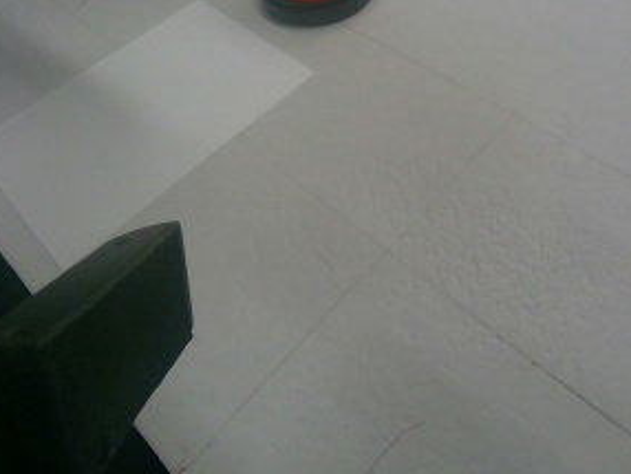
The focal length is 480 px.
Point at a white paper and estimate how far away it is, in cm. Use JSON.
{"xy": [104, 144], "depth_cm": 23.6}
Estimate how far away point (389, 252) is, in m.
0.194
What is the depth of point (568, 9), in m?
0.261
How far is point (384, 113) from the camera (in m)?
0.232
